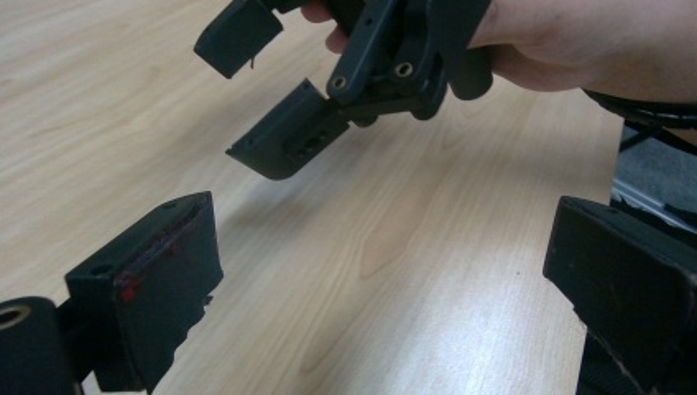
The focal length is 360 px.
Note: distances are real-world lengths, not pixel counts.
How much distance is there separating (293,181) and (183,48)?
0.550ft

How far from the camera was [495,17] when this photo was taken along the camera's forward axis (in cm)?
13.4

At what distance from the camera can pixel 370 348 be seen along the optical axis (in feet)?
0.602

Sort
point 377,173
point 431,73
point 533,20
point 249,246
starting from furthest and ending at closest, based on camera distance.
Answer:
point 377,173, point 249,246, point 533,20, point 431,73

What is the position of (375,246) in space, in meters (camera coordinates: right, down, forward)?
(0.016, 0.029, 0.219)

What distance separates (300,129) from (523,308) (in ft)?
0.563

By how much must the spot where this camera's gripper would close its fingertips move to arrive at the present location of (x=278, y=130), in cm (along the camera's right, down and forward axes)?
(-3.3, -3.0, 0.7)

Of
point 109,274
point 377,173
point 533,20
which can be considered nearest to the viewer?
point 109,274

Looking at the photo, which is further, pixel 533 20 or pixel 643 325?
pixel 533 20

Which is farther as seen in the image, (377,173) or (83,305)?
(377,173)

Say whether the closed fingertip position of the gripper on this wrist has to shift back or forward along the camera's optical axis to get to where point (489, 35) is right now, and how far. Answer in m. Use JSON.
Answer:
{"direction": "forward", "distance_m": 0.027}

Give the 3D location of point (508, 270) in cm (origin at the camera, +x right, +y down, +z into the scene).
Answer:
(10.0, 4.5, 22.2)

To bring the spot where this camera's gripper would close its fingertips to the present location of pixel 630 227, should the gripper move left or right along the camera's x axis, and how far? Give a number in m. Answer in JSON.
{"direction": "right", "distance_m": 0.048}

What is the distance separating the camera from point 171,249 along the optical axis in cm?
6.6

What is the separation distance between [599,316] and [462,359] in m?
0.126

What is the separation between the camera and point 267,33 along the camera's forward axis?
17.9 centimetres

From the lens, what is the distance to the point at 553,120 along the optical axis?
0.313 metres

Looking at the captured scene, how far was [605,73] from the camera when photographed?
0.172 m

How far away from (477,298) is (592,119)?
0.227m

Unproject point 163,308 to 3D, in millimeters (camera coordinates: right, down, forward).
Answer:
(-33, 20, 64)

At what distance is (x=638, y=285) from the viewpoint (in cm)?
6.6

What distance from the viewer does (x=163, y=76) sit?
0.278 m

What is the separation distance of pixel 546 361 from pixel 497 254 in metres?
0.065

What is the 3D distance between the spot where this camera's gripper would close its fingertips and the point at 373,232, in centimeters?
11.2

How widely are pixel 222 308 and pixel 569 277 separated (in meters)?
0.159

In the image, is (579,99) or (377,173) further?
(579,99)

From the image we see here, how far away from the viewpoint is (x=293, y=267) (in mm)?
203
